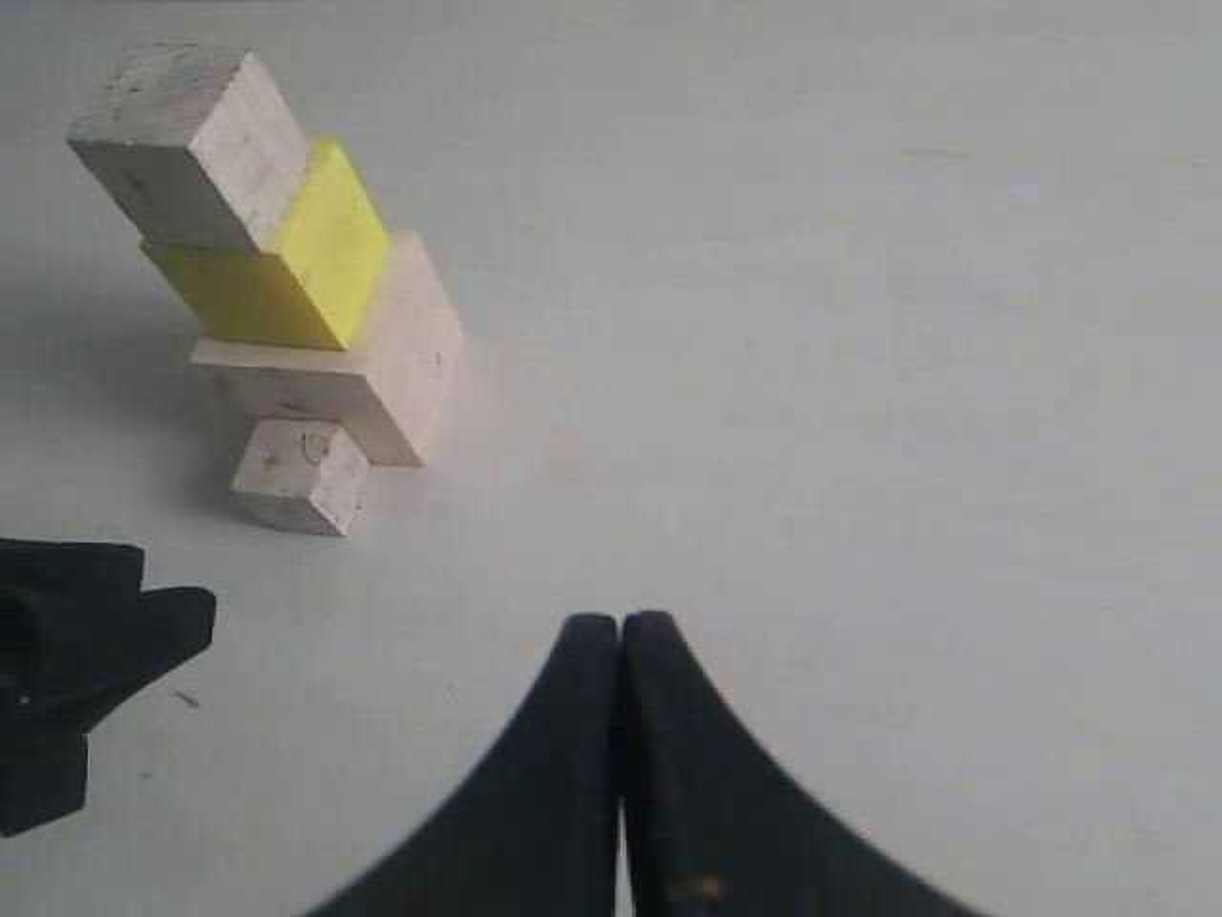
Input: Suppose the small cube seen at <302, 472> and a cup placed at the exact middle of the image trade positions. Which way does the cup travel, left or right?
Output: left
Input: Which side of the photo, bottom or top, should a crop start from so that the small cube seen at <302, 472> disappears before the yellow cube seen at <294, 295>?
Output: bottom
